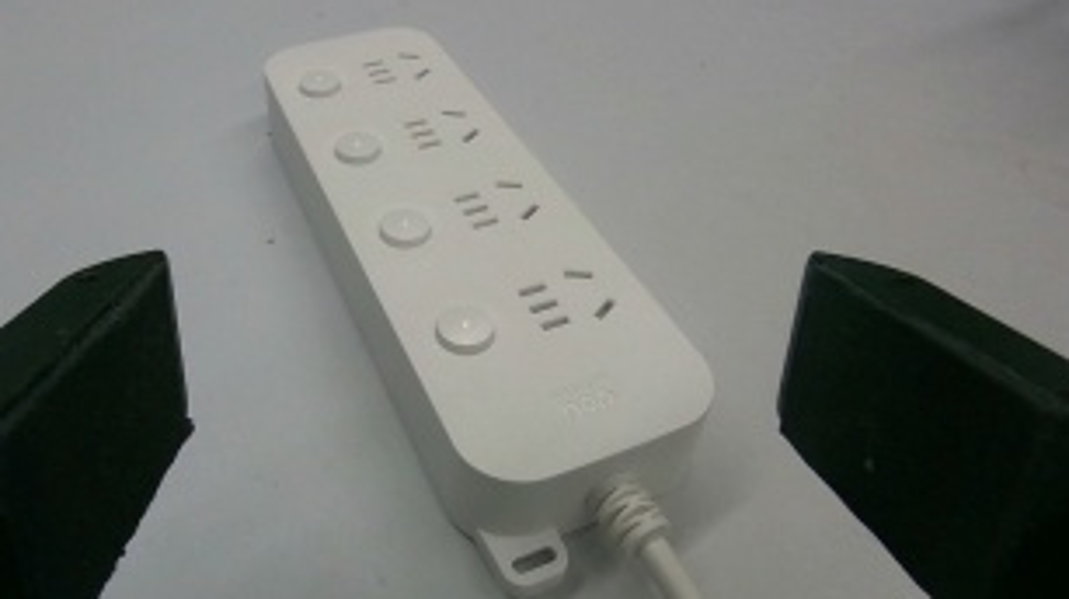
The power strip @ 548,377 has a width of 74 millimetres.
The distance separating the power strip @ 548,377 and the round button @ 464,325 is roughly 25 millimetres.
